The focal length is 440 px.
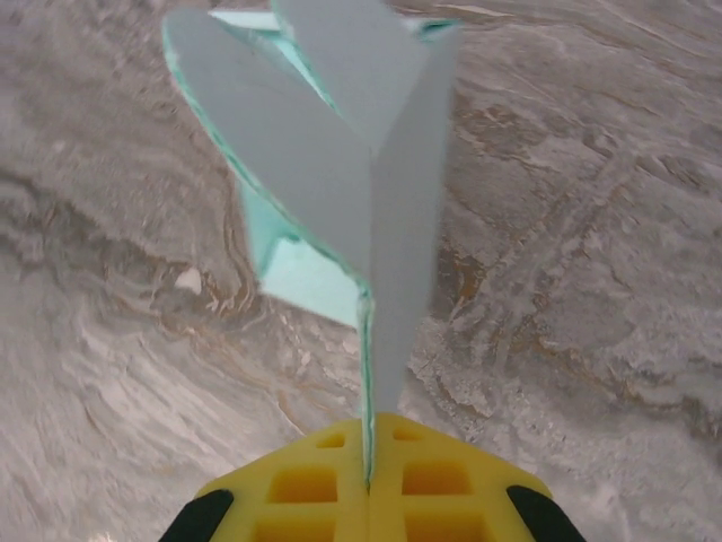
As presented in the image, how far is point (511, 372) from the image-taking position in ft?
0.93

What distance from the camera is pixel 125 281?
326mm

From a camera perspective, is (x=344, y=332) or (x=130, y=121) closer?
(x=344, y=332)

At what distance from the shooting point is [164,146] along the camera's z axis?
1.186 ft

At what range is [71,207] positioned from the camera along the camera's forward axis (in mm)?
350

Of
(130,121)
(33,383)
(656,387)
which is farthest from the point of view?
(130,121)

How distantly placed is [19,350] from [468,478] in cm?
36.3

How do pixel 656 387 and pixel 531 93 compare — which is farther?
pixel 531 93

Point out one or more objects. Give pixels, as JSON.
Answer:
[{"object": "paper box", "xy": [340, 169]}]

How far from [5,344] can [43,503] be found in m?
0.12

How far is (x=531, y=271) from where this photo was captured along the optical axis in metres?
0.30

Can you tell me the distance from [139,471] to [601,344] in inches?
12.20

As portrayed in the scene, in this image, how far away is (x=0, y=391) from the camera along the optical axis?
1.006 ft

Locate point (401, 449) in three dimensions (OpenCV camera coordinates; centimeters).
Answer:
(0.7, 3.1, 7.5)

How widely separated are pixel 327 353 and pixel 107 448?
15.8 cm

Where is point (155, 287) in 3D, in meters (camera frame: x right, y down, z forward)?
(-0.152, 0.012, 0.322)

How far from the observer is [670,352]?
278 millimetres

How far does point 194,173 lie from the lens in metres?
0.35
